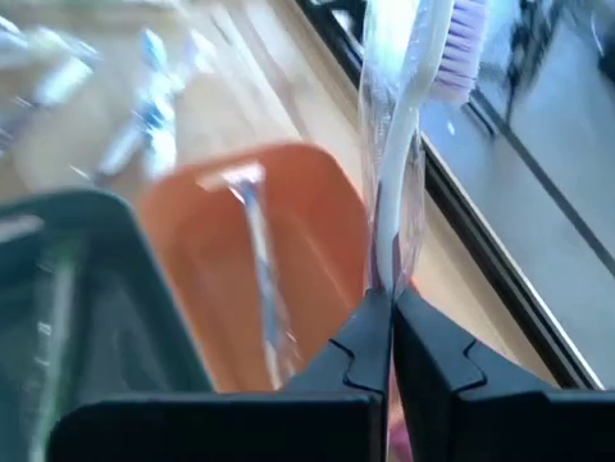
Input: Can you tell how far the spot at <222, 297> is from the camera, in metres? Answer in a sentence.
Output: The depth of the spot at <222, 297> is 0.323 metres.
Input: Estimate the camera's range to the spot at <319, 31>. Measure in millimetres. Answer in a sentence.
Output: Measured from the camera, the spot at <319, 31> is 506 millimetres away.
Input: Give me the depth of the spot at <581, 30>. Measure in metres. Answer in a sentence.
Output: The depth of the spot at <581, 30> is 2.441 metres.
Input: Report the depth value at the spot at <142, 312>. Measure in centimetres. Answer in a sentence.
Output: The camera is separated from the spot at <142, 312> by 30.9 centimetres.
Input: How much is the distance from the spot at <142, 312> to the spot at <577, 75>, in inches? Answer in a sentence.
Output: The real-world distance between the spot at <142, 312> and the spot at <577, 75> is approximately 105.4 inches.
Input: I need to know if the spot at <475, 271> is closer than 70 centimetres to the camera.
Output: Yes
